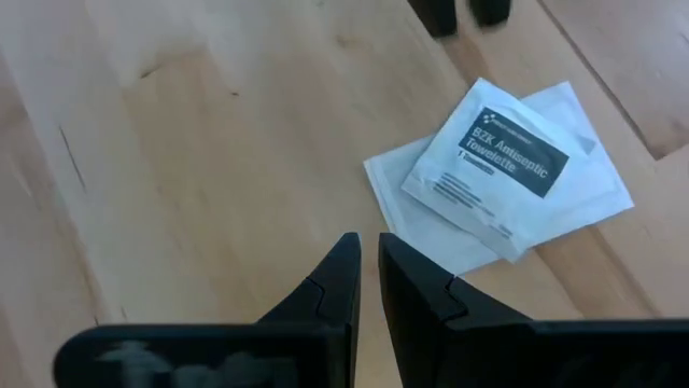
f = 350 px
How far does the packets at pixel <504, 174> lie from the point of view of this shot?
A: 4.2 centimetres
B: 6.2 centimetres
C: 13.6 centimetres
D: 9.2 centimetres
C
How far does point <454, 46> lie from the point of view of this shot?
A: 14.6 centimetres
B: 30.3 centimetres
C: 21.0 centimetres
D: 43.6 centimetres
A
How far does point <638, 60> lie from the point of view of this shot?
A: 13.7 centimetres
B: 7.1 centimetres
A
